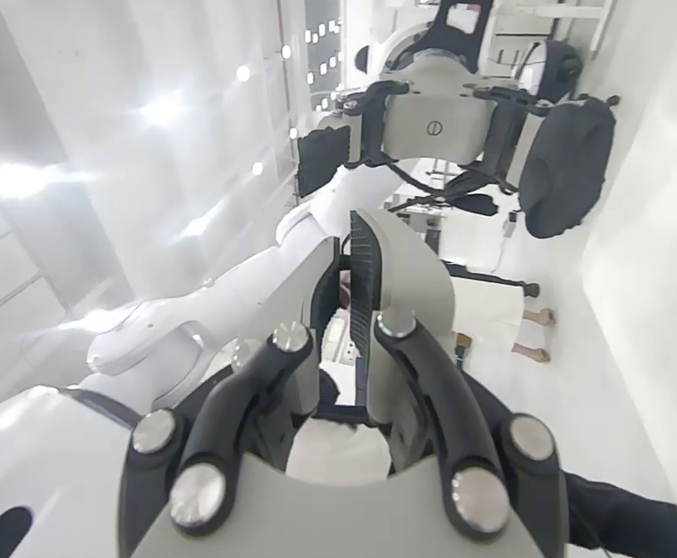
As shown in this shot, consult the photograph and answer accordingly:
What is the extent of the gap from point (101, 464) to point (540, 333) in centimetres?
269.4

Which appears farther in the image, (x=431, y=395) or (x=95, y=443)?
(x=95, y=443)

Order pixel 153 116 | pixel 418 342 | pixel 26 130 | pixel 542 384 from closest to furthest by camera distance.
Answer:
1. pixel 418 342
2. pixel 542 384
3. pixel 26 130
4. pixel 153 116

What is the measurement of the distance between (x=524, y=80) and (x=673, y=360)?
282.4cm

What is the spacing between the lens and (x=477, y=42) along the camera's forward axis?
0.733 ft

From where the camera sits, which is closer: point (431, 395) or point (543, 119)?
point (431, 395)

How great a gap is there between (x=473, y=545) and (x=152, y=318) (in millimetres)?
521

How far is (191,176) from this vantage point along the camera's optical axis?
4.561 meters

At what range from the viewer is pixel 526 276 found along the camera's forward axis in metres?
3.032

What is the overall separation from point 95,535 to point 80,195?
423.8 cm

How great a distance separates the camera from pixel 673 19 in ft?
4.649

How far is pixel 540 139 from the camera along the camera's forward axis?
15.7 cm

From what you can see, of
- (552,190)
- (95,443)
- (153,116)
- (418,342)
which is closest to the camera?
(418,342)

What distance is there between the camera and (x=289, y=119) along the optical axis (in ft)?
19.007

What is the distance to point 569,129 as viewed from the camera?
145mm

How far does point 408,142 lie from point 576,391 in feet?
7.256

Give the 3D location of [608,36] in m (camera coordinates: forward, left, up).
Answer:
(1.976, -1.579, 1.425)

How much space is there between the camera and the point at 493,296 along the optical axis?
2.316 meters

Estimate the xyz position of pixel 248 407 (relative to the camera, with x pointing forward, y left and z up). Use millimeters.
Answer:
(76, 17, -24)

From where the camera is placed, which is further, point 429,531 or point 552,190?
point 552,190

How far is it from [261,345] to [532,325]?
9.395 ft

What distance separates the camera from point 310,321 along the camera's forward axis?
0.097 m

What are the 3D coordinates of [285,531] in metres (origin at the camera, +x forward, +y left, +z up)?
(0.059, 0.008, -0.036)
